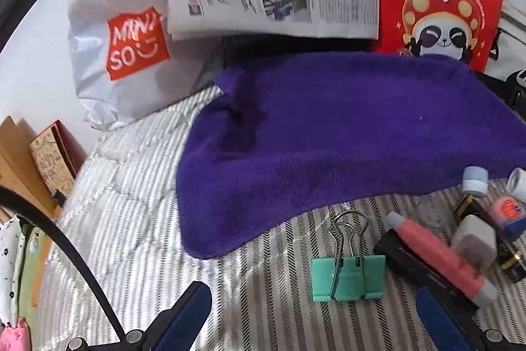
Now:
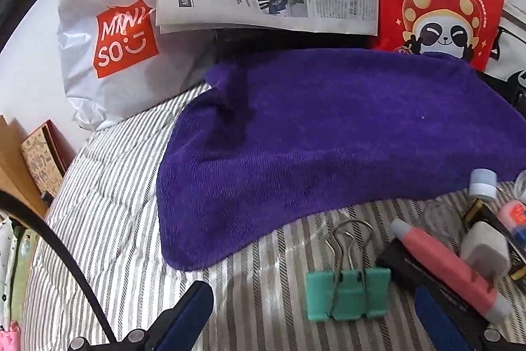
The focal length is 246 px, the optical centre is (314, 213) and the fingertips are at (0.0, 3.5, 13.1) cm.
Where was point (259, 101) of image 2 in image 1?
[266, 105]
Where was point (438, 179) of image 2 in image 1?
[436, 179]
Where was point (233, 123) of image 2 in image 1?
[242, 127]
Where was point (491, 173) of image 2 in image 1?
[483, 170]
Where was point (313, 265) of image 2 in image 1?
[318, 253]
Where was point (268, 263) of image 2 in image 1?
[278, 251]
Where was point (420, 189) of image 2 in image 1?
[418, 187]
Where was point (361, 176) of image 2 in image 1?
[361, 174]
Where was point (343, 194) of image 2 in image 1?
[345, 190]
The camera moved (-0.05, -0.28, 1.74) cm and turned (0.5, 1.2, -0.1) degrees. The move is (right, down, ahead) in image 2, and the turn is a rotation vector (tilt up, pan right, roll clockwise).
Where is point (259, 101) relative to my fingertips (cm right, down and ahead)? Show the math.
Same point in image 1: (266, 105)
Lens distortion: too large to triangulate
Depth ≈ 23.0 cm
Right of the camera ≈ -5.7 cm
Down from the camera ≈ -11.5 cm
From the fingertips = (right, down, depth) - fingertips = (-5.7, -11.5, 23.0) - (0.0, 3.5, 13.1) = (-5.7, -15.0, 9.9) cm
Is that point where the fingertips would close? no
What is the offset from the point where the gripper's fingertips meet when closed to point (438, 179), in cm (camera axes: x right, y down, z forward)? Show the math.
Same point in image 1: (436, 179)
Lens distortion: too large to triangulate
Depth ≈ 15.2 cm
Right of the camera ≈ 8.5 cm
Down from the camera ≈ -2.3 cm
From the fingertips = (right, down, depth) - fingertips = (8.5, -2.3, 15.2) - (0.0, 3.5, 13.1) = (8.5, -5.8, 2.1) cm
Is that point where the fingertips would close? no
